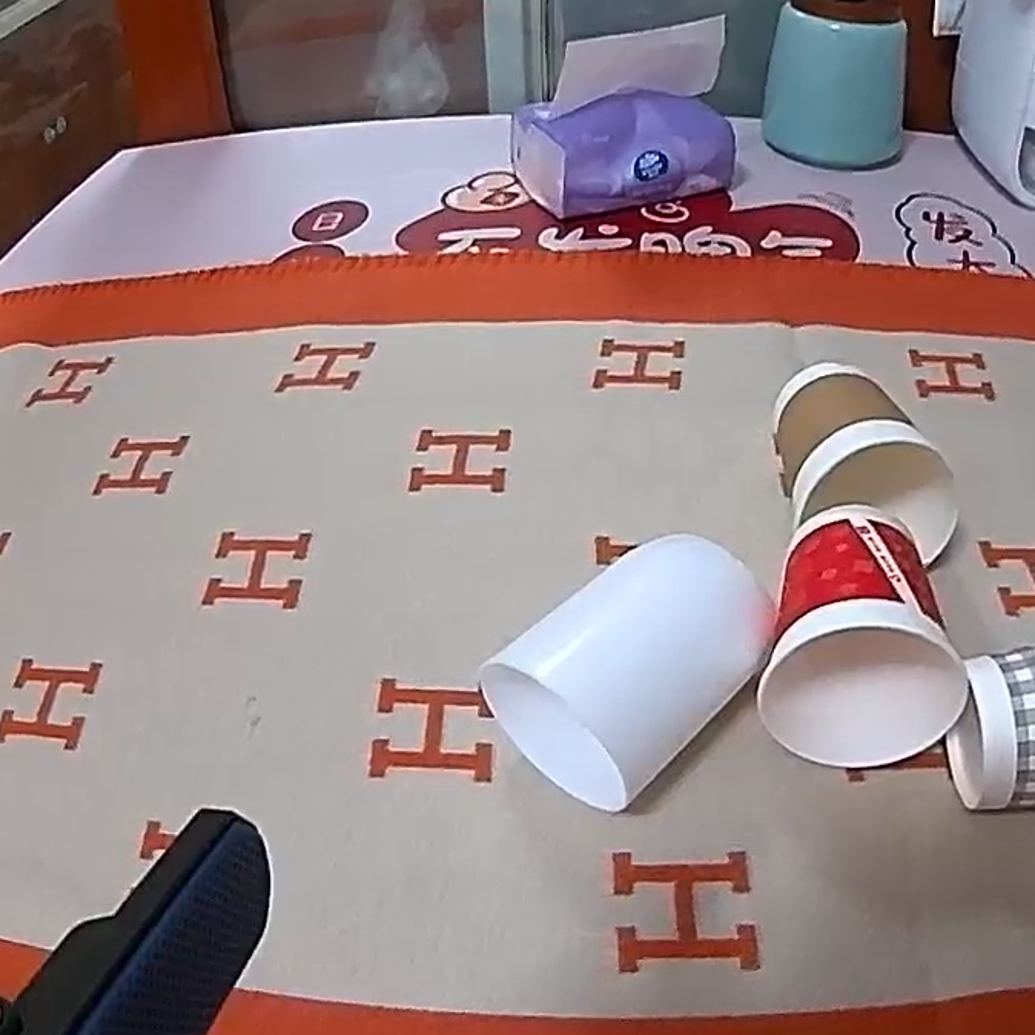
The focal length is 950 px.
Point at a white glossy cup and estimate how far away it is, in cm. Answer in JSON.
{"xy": [618, 681], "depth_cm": 29.5}
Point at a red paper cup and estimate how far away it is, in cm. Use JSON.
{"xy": [865, 681], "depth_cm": 31.1}
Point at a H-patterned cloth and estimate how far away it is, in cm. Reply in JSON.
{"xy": [138, 556], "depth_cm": 39.2}
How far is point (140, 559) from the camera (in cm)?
39.0
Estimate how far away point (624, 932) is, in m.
0.289
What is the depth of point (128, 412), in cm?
46.2
